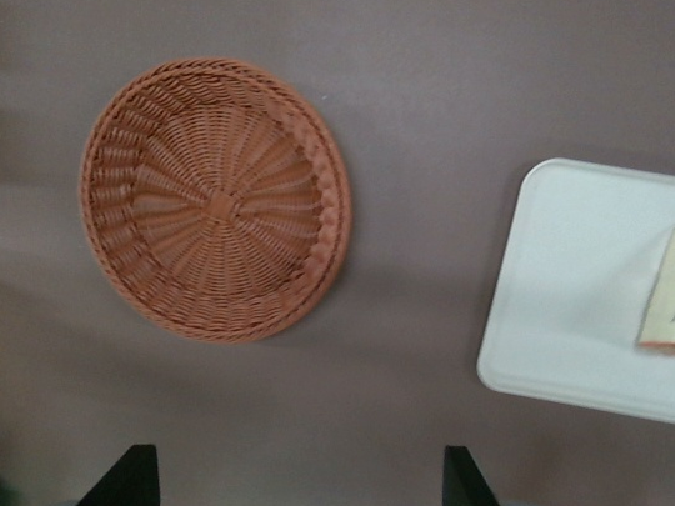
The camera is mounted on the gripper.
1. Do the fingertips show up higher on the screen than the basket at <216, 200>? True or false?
False.
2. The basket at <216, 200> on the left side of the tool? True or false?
True.
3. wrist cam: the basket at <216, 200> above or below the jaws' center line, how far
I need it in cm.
up 9.6
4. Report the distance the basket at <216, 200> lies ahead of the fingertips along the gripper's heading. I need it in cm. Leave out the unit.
40.1
